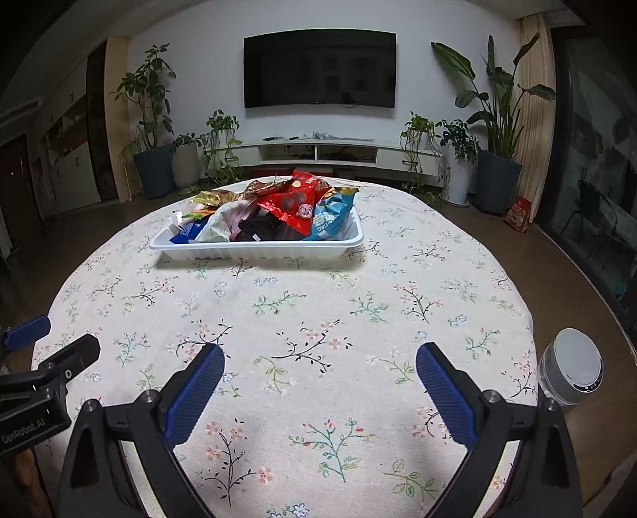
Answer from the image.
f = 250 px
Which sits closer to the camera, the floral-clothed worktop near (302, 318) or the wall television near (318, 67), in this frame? floral-clothed worktop
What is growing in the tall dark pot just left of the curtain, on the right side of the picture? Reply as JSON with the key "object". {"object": "large-leaved plant"}
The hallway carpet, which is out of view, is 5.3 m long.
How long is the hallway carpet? The hallway carpet is 5.3 m long.
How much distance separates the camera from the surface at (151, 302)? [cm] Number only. 20.5
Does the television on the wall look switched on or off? Switched off
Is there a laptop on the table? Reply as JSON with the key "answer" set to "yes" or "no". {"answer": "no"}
